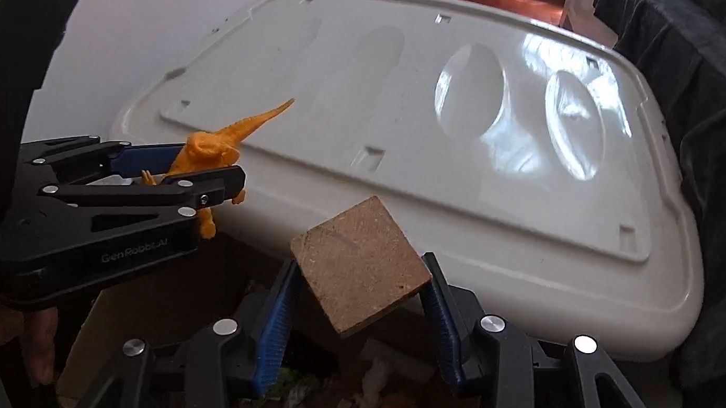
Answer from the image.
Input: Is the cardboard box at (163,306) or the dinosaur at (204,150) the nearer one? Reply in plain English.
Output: Looking at the cardboard box at (163,306) and the dinosaur at (204,150), the camera sits closer to the dinosaur.
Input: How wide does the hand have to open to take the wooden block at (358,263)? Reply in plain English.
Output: The wooden block at (358,263) measures 1.3 in across.
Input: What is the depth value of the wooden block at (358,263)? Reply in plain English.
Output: From the lens, the wooden block at (358,263) is about 3.8 in away.
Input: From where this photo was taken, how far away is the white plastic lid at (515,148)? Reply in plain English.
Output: The white plastic lid at (515,148) lies at roughly 9.9 in from the camera.
